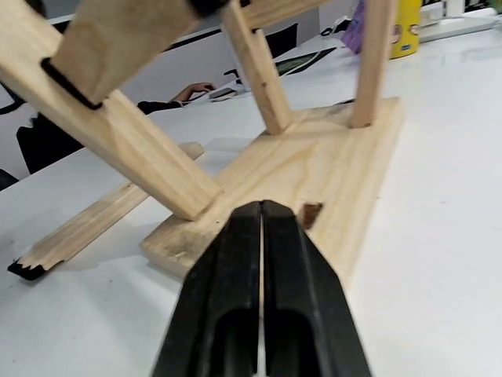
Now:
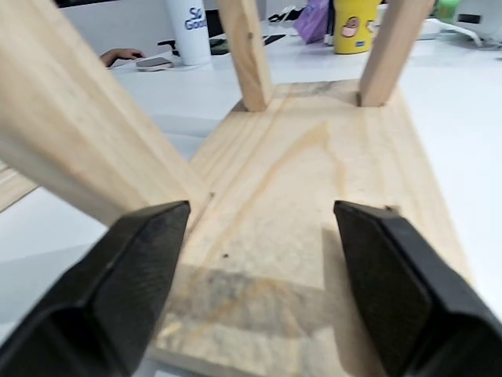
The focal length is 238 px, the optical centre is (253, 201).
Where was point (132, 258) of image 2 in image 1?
on the gripper
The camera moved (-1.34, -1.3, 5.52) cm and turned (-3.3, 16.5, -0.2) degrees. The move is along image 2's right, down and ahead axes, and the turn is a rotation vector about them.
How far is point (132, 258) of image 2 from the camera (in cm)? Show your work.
Match in image 1: it moves with the camera, so can't triangulate
Depth ~ 6.0 cm
